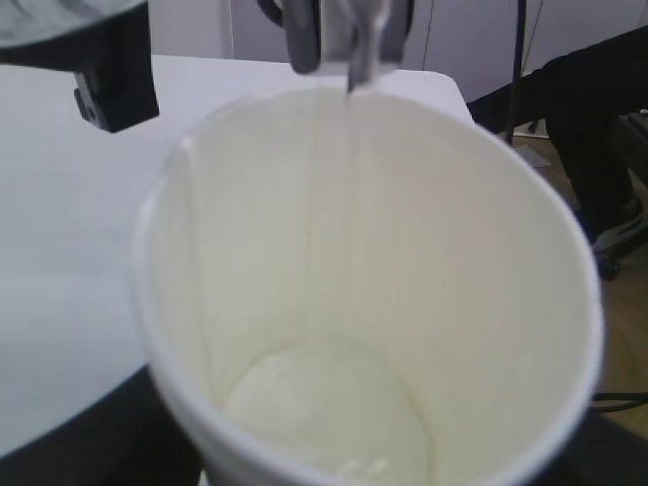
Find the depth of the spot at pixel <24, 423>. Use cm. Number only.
19.7
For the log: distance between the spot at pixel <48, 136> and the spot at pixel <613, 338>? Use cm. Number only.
125.7
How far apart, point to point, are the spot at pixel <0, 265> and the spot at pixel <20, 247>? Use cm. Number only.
1.6
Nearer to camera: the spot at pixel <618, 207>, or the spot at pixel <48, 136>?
spot at pixel <48, 136>
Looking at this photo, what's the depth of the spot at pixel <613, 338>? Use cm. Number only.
119.6
